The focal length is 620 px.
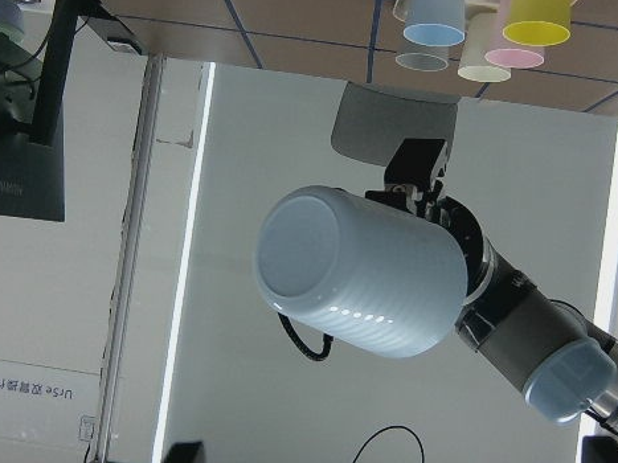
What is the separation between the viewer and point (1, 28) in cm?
132.2

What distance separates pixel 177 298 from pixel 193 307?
75mm

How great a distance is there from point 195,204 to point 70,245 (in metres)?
0.538

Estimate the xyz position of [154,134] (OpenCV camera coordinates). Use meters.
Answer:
(-0.337, -0.213, 1.365)

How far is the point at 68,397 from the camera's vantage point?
2.575 meters

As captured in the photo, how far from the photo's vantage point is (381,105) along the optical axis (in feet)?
6.799

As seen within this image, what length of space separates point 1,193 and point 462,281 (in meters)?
0.973

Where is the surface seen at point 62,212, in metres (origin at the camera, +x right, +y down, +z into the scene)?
(-0.524, -0.041, 1.345)

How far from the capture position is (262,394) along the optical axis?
2534mm

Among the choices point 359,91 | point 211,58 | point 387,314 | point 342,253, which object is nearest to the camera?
point 342,253

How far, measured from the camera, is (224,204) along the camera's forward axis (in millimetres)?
2556

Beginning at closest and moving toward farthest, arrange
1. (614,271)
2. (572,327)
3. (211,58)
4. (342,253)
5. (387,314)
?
(342,253)
(387,314)
(572,327)
(211,58)
(614,271)

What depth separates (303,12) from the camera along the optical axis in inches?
38.72

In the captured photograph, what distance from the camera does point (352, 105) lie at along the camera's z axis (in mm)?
2039

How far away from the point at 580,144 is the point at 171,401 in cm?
197.9

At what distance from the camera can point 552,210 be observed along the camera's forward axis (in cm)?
247.0

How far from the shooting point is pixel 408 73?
1.220 metres

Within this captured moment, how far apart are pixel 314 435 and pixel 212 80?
4.975ft

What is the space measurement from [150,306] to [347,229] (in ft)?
7.812

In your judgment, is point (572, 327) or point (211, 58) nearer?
point (572, 327)

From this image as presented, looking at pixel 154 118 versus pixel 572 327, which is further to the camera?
pixel 154 118

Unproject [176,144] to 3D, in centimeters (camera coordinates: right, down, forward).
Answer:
(-54.3, -35.7, 256.8)

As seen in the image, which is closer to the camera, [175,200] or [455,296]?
[455,296]
